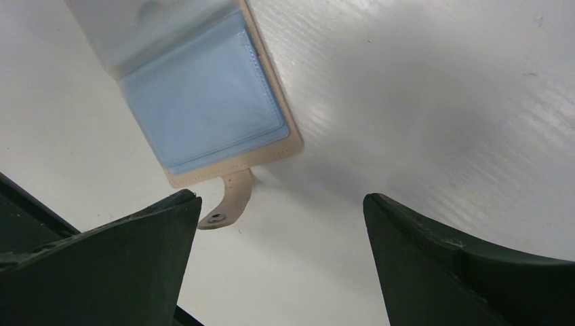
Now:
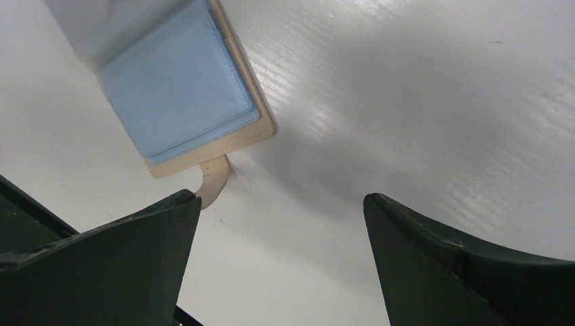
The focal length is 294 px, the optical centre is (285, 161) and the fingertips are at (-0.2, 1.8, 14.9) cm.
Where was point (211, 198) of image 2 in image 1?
[236, 212]
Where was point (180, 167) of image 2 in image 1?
[200, 178]
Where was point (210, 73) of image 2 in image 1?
[241, 88]
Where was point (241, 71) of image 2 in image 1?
[273, 88]
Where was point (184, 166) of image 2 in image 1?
[205, 177]
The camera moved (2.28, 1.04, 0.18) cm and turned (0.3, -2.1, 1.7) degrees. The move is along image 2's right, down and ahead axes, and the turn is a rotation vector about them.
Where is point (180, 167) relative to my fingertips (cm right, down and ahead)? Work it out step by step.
Match in image 1: (200, 178)
Lens distortion: small
With the camera's turn undone = (200, 178) rotated by (-0.3, 2.1, -1.7) degrees = (212, 182)
Disparity in x = 212 - 180 = 32 px
Pixels from centre = 212 - 285 = -73 px
Depth = (focal length · move right - pixels from centre · move ahead) / disparity = (294 · 2.28 - (-73) · 0.18) / 32 = (670.32 - (-13.14)) / 32 = 683.46 / 32 = 21.4 cm
Right of the camera = (x - centre x) · depth / focal length = (180 - 285) · 21.4 / 294 = -7.6 cm
Down from the camera = (y - centre y) · depth / focal length = (167 - 161) · 21.4 / 294 = 0.4 cm
From the fingertips = (right, down, depth) - fingertips = (-7.6, 0.4, 21.4) - (-0.2, 1.8, 14.9) = (-7.4, -1.4, 6.5) cm
Between the fingers? no
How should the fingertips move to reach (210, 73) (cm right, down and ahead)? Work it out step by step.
Match in image 1: (241, 88)
Lens distortion: small
With the camera's turn undone = (241, 88) rotated by (-0.3, 2.1, -1.7) degrees = (250, 91)
Disparity in x = 250 - 210 = 40 px
Pixels from centre = 250 - 285 = -35 px
Depth = (focal length · move right - pixels from centre · move ahead) / disparity = (294 · 2.28 - (-35) · 0.18) / 40 = (670.32 - (-6.3)) / 40 = 676.62 / 40 = 16.9 cm
Right of the camera = (x - centre x) · depth / focal length = (210 - 285) · 16.9 / 294 = -4.3 cm
Down from the camera = (y - centre y) · depth / focal length = (73 - 161) · 16.9 / 294 = -5.1 cm
From the fingertips = (right, down, depth) - fingertips = (-4.3, -5.1, 16.9) - (-0.2, 1.8, 14.9) = (-4.1, -6.9, 2.0) cm
Between the fingers? no
